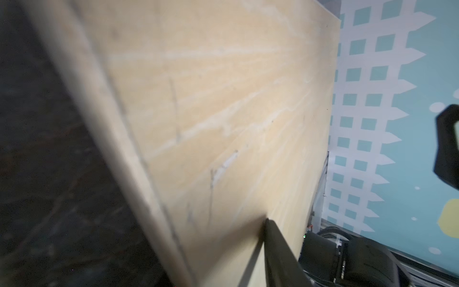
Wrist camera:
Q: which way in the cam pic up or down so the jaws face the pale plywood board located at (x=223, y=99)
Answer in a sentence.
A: To face the pale plywood board located at (x=223, y=99) head-on, the arm should shift in its camera frame up.
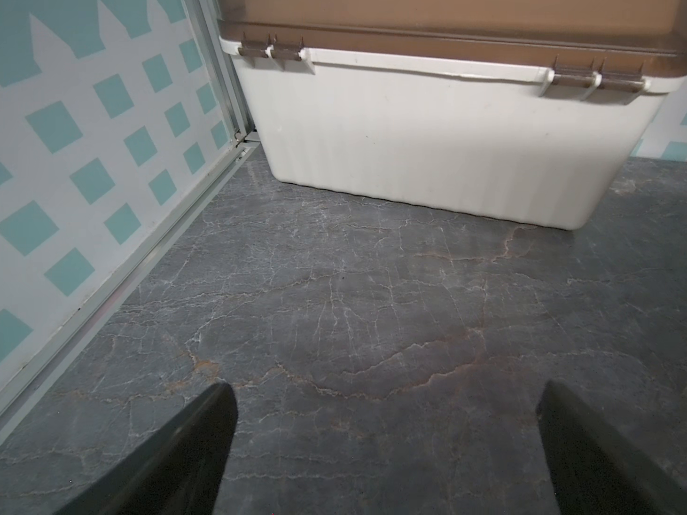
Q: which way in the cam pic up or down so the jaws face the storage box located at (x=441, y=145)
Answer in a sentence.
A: To face the storage box located at (x=441, y=145) head-on, the arm should shift in its camera frame up.
